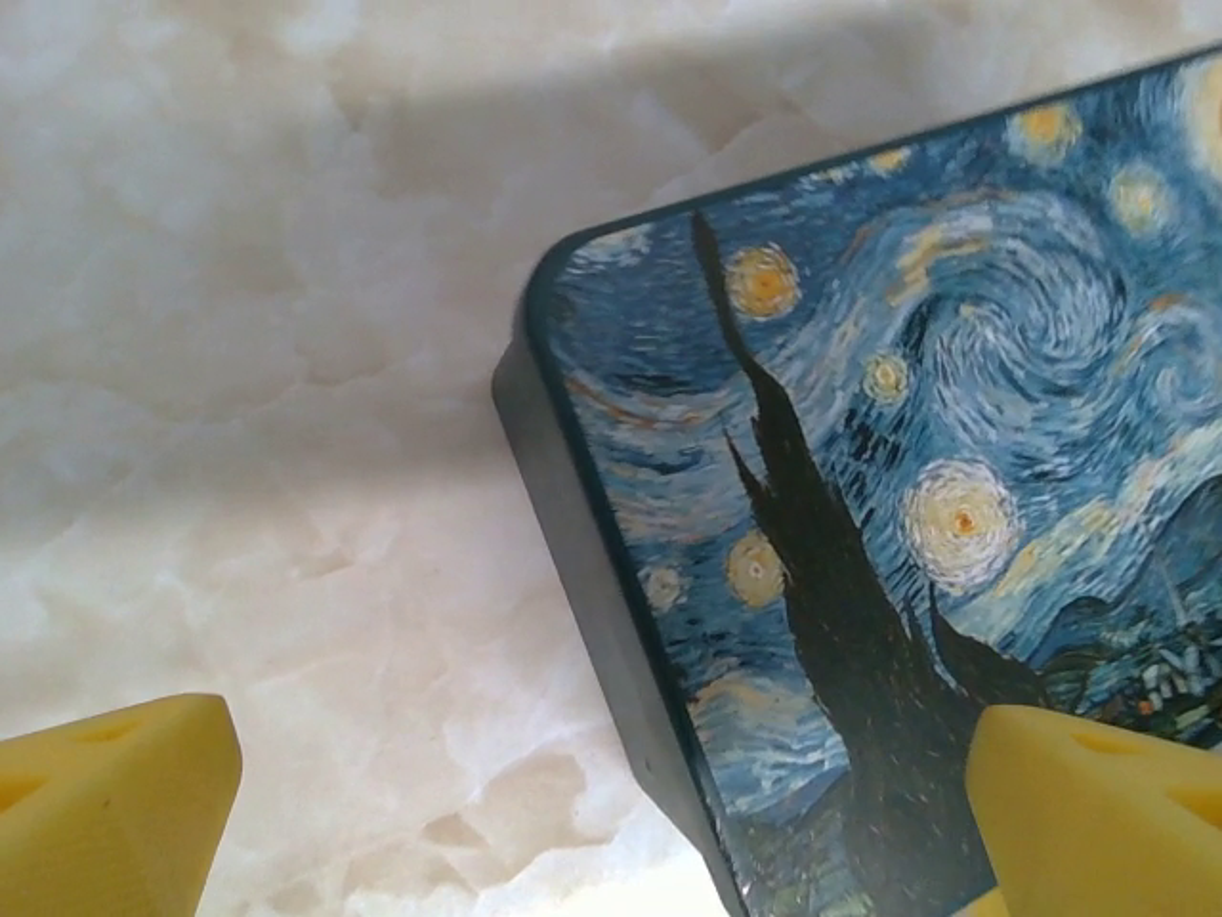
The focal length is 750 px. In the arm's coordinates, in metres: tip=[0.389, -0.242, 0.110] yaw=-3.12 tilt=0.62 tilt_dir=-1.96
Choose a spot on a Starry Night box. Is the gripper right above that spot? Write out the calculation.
Starry Night box: pixel (863, 421)
Where the gripper would land: (497, 643)
Offset right in the picture ~ 0.051 m
Offset up in the picture ~ 0.045 m
Picture right, in the arm's axes = (cos(yaw), sin(yaw)) = (cos(-3.12), sin(-3.12)) = (-1.000, -0.022)
Picture up, in the arm's axes = (-sin(yaw), cos(yaw)) = (0.022, -1.000)
Move = offset right * picture right + offset up * picture up = 0.051 * (-1.000, -0.022) + 0.045 * (0.022, -1.000) = (-0.050, -0.046) m
Goal = tip + move = (0.389, -0.242) + (-0.050, -0.046) = (0.339, -0.288) m
Length of the move = sqrt((-0.050)**2 + (-0.046)**2) = 0.068 m
Lined up (within 0.02 m)? 0.068 >= 0.02, so no
